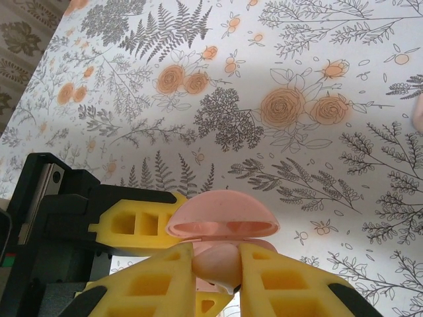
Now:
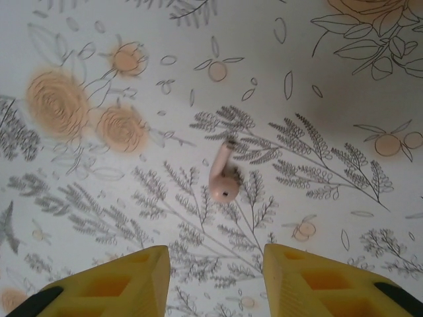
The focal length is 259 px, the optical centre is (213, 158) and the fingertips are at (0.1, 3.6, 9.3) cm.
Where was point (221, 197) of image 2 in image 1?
out of view
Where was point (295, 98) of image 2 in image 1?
out of view
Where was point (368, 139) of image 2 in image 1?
out of view
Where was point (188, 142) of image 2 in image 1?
[386, 105]
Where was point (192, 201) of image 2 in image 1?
[399, 149]
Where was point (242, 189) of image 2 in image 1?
out of view
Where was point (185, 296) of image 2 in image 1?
[410, 264]
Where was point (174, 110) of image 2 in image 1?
[372, 88]
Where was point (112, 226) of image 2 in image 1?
[319, 190]
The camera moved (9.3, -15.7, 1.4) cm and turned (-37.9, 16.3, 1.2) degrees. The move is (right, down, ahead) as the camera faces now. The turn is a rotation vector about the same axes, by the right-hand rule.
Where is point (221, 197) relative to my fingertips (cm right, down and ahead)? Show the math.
Match in image 1: out of view, so can't triangulate
Depth by eye ≈ 13.8 cm
Right of the camera = (x - centre x) × depth / focal length = (221 - 213) × 13.8 / 259 = 0.4 cm
Down from the camera = (y - centre y) × depth / focal length = (197 - 158) × 13.8 / 259 = 2.1 cm
From the fingertips = (right, down, depth) - fingertips = (0.4, 2.1, 13.8) - (0.1, 3.6, 9.3) = (0.3, -1.5, 4.5) cm
Between the fingers? no
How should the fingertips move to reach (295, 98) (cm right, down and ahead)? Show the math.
Match in image 1: out of view, so can't triangulate
Depth by eye ≈ 12.5 cm
Right of the camera = (x - centre x) × depth / focal length = (295 - 213) × 12.5 / 259 = 4.0 cm
Down from the camera = (y - centre y) × depth / focal length = (98 - 158) × 12.5 / 259 = -2.9 cm
From the fingertips = (right, down, depth) - fingertips = (4.0, -2.9, 12.5) - (0.1, 3.6, 9.3) = (3.9, -6.5, 3.2) cm
Between the fingers? no
